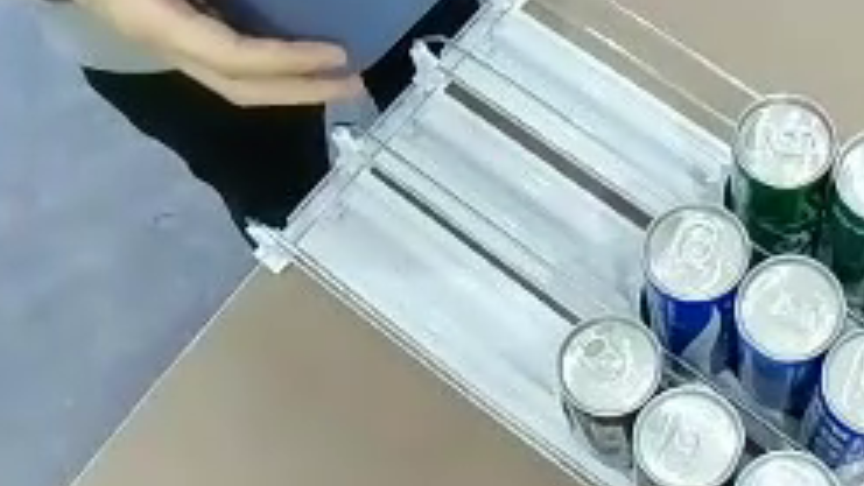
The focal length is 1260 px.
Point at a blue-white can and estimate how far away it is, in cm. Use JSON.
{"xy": [694, 246], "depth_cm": 59.9}
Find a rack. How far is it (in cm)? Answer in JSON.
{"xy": [477, 225], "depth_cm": 75.4}
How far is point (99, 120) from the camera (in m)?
1.825
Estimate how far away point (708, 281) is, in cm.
59.0
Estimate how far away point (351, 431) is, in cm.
71.9
